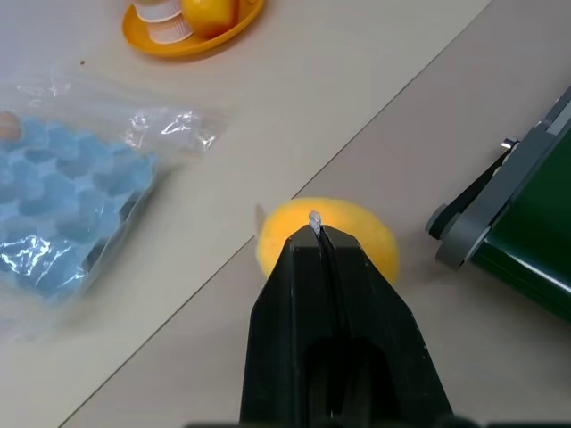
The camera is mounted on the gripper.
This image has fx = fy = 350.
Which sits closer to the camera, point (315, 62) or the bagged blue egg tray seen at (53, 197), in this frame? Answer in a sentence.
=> I'd say the bagged blue egg tray seen at (53, 197).
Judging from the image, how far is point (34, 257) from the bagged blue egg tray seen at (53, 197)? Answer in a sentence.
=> It's about 6.2cm.
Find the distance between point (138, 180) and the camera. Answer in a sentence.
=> That's 30.9cm.
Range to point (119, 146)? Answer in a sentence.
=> It's about 32.6cm away.
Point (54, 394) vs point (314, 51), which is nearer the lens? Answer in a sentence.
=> Point (54, 394) is closer.
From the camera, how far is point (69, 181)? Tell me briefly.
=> Approximately 31.5cm.
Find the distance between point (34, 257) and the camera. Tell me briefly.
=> Somewhere near 27.3cm.
